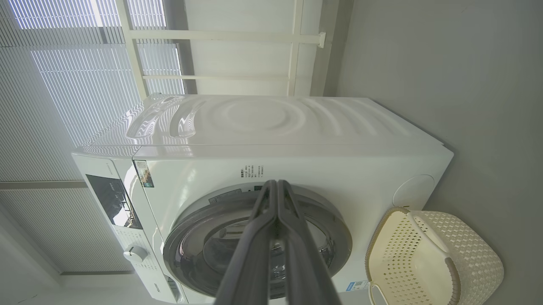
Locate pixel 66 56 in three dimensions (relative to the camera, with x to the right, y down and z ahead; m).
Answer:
(-1.349, -0.737, 1.326)

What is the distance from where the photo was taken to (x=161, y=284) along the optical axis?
2.274ft

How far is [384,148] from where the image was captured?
49.7 centimetres

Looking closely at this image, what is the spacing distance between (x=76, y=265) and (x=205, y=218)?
2779 millimetres

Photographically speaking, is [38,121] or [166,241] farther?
[38,121]

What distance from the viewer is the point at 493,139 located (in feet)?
1.35

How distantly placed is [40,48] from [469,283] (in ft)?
7.58

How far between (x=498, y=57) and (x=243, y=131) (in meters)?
0.56

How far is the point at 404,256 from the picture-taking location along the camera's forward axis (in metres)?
0.64

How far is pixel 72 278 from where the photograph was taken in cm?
218.0

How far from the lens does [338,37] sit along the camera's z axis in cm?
112.2

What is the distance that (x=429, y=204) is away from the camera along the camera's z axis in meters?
0.58

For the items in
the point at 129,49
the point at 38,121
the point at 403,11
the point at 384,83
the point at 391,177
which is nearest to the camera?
the point at 391,177

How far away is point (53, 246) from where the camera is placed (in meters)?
2.02

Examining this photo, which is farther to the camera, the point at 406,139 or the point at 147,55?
the point at 147,55

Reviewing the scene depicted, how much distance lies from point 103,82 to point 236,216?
1616mm

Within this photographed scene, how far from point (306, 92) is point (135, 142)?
1.28 metres

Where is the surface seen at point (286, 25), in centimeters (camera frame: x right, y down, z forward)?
(10.2, -88.4, 128.7)

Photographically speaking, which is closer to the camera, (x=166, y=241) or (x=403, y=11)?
(x=166, y=241)

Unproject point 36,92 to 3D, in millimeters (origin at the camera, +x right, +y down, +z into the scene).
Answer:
(-1650, -530, 1397)

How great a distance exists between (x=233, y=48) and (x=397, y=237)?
137.3cm

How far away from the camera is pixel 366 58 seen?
91.3 centimetres

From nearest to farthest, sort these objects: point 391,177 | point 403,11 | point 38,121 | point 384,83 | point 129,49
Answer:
point 391,177 → point 403,11 → point 384,83 → point 129,49 → point 38,121
